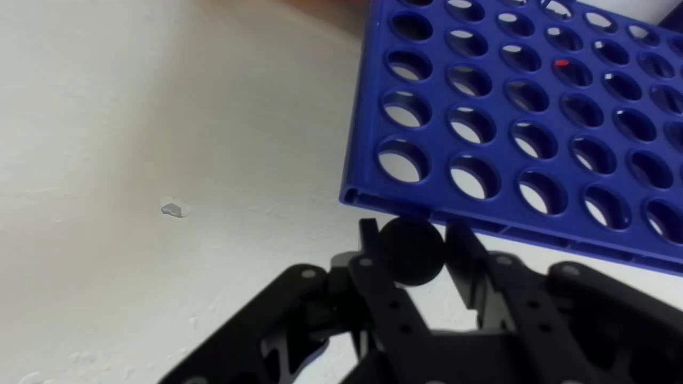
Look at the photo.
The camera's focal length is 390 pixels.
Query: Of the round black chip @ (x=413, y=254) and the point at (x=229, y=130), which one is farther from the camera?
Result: point at (x=229, y=130)
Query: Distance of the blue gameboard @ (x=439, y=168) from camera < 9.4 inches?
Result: Yes.
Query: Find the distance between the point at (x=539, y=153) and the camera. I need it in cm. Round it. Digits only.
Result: 20
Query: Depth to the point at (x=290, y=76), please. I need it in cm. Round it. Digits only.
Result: 34
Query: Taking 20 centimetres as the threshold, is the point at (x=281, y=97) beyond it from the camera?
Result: Yes.
